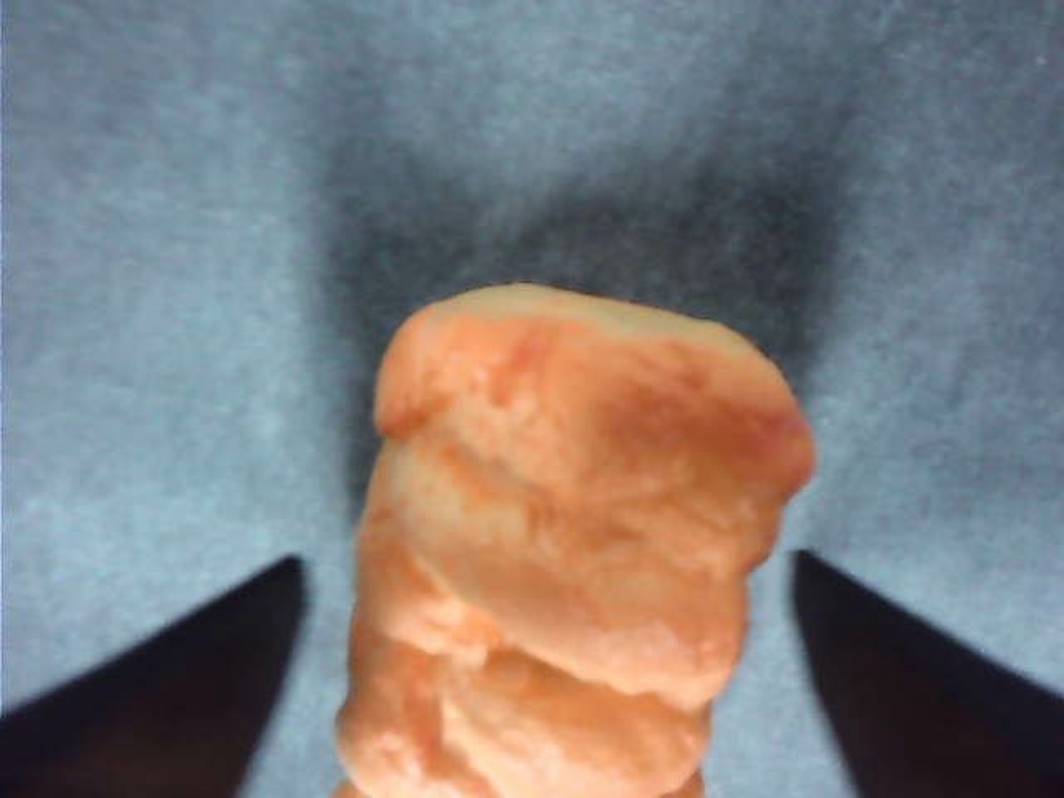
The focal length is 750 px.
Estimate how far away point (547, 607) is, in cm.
8.7
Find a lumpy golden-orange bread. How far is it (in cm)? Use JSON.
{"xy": [592, 461], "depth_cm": 8.4}
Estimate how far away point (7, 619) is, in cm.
15.4
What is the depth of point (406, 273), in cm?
12.3
